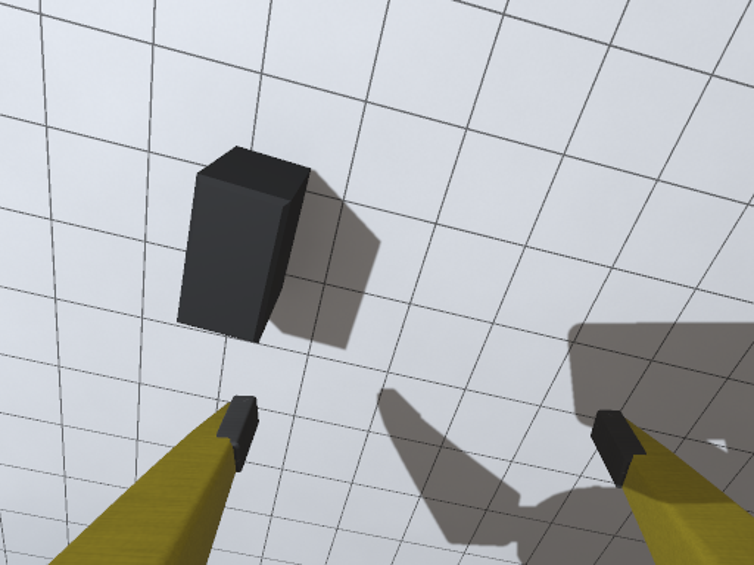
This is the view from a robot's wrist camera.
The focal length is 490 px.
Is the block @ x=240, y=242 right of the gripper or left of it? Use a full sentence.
The lateral correction needed for the block @ x=240, y=242 is to the left.
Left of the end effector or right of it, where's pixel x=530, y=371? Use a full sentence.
The lateral correction needed for pixel x=530, y=371 is to the right.
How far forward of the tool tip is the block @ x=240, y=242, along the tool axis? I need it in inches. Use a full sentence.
The fingertips would come level with the block @ x=240, y=242 after a forward move of 0.7 inches.
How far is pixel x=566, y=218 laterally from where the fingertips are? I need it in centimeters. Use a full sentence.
The left/right gap between the gripper fingers and pixel x=566, y=218 measures 4.2 centimeters right.
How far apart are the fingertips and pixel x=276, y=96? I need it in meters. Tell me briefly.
Measured from the fingertips, pixel x=276, y=96 is 0.088 meters away.
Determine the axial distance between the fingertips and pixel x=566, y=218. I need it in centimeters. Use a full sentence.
Along the gripper's pointing direction, pixel x=566, y=218 lies ahead of the fingertips by 5.0 centimeters.
